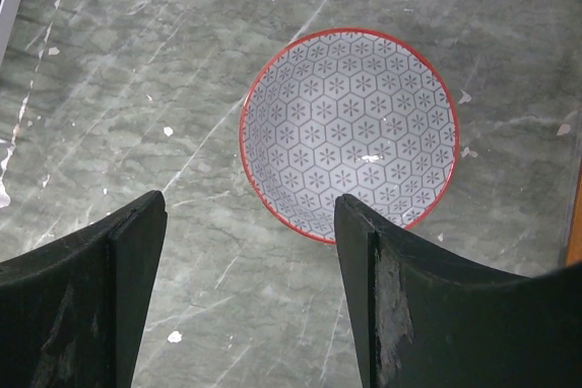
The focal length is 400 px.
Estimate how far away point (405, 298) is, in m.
0.073
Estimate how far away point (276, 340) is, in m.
0.305
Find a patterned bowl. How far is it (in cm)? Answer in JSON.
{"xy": [348, 112], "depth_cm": 23.9}
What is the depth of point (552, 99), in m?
0.299
